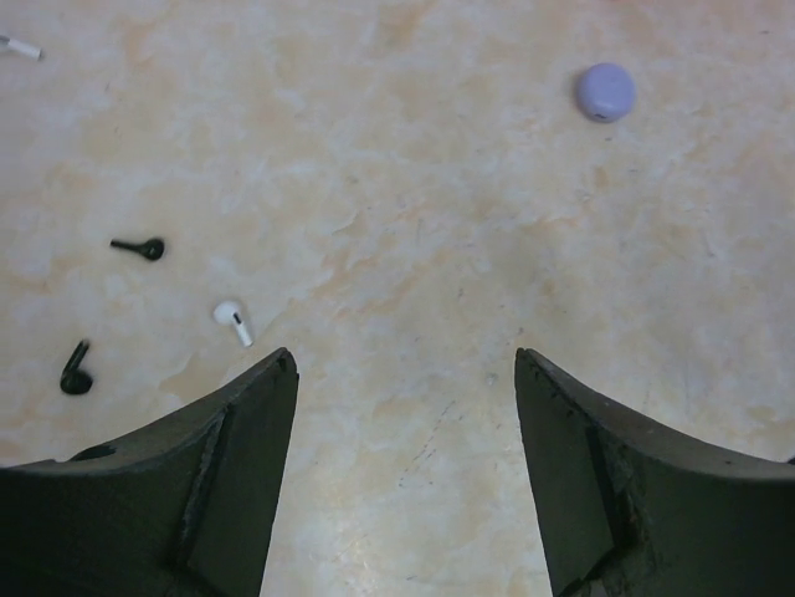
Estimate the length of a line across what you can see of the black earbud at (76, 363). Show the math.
Actual span ≈ 2.8 cm
Edge pixels: (76, 347), (76, 394)
Apparent span = 394 − 347 = 47 px
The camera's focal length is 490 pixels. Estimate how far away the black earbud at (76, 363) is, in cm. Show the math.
Depth = focal length × actual span / apparent span = 490 × 2.8 / 47 = 29.2 cm
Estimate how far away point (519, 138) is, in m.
0.394
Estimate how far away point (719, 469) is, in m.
0.061
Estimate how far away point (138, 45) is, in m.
0.339
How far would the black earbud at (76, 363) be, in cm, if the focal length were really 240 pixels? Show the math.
Depth = focal length × actual span / apparent span = 240 × 2.8 / 47 = 14.3 cm
